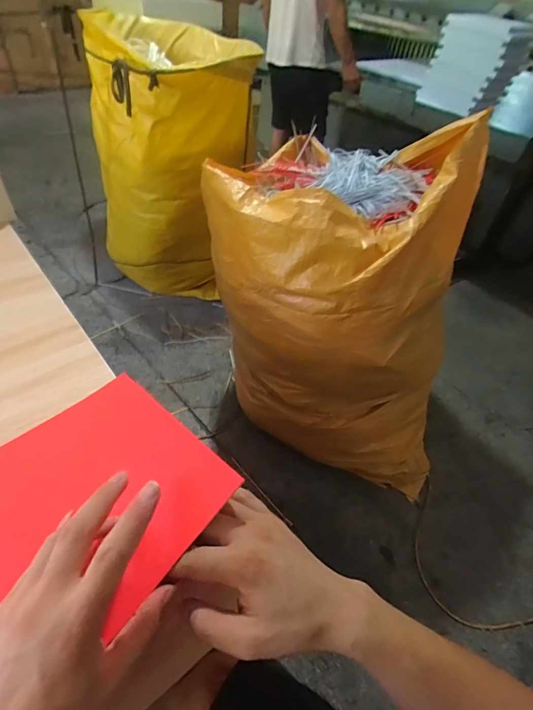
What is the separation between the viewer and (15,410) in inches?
21.79

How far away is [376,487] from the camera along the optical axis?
4.483ft

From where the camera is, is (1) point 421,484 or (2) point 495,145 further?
(2) point 495,145

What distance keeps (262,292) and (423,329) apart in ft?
1.542

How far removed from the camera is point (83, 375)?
1.960 feet

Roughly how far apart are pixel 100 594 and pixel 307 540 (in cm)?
119.4

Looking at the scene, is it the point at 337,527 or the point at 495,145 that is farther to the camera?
the point at 495,145

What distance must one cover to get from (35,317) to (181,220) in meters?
1.122

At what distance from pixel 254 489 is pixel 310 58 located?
207.0cm

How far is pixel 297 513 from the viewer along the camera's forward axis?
1.344 metres

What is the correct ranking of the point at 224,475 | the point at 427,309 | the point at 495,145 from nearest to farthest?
the point at 224,475, the point at 427,309, the point at 495,145

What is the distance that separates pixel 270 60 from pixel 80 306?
1.650 m

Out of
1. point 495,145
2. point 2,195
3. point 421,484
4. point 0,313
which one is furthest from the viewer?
point 495,145

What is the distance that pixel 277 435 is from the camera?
1.407m

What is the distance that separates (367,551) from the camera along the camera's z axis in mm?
1218

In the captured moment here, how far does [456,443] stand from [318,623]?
4.851 ft

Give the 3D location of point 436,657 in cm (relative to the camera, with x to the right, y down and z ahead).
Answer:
(12.8, 22.8, 29.4)

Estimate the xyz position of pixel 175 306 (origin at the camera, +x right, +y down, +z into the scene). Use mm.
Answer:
(-456, -242, 1957)

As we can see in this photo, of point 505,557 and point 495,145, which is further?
point 495,145

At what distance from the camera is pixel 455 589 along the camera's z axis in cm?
118.5

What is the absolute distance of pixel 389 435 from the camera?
130.8cm

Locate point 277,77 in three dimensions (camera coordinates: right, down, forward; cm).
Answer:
(6.0, -153.3, 216.2)

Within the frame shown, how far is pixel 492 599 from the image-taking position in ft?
3.860
